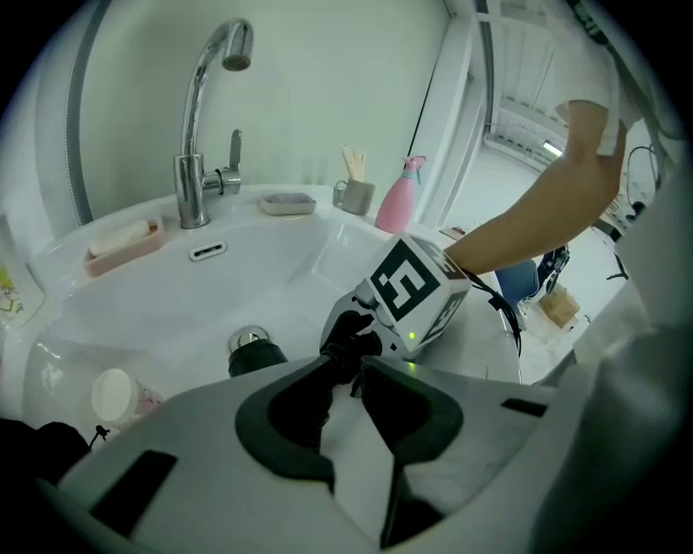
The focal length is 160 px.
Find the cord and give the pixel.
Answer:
(344, 354)

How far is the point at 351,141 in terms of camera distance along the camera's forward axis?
0.569m

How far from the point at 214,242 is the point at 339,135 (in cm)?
60.8

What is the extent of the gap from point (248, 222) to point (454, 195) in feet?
10.335

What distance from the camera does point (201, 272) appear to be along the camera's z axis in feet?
0.639

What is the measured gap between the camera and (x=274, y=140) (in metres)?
0.369

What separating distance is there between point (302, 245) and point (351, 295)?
0.585 ft

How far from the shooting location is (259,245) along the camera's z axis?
259mm

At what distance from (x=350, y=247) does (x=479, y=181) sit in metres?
4.205

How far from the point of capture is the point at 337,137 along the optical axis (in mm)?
514

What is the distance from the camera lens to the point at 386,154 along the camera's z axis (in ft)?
2.575

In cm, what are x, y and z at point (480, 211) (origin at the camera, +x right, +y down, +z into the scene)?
(304.0, -148.7, 298.1)

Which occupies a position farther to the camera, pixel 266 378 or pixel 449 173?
pixel 449 173

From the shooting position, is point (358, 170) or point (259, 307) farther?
point (358, 170)

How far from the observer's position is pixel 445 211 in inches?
99.00

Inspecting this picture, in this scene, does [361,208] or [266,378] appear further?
[361,208]

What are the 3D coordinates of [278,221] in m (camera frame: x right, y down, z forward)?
(-0.121, -0.100, 0.276)

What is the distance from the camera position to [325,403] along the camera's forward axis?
0.095m
